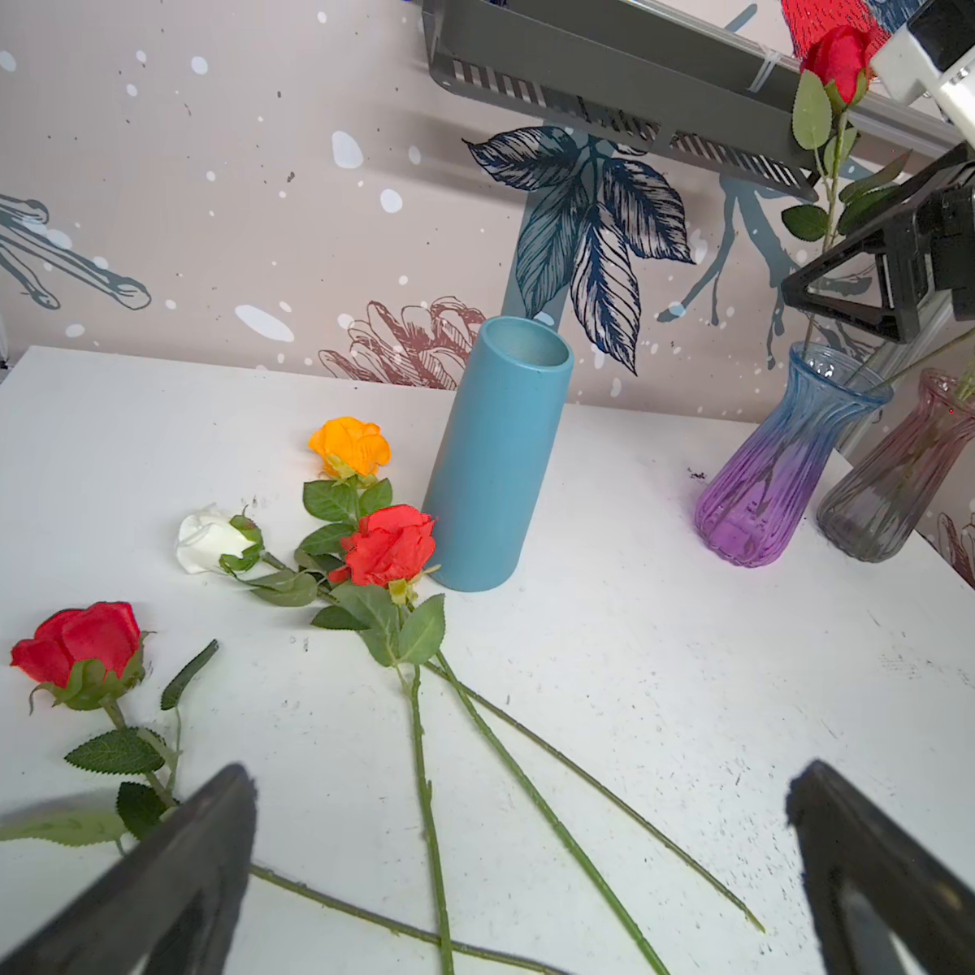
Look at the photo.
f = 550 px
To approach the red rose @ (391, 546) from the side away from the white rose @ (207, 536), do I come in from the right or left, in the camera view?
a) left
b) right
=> b
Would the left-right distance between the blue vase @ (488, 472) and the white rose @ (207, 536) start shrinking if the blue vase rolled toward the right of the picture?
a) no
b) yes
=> a
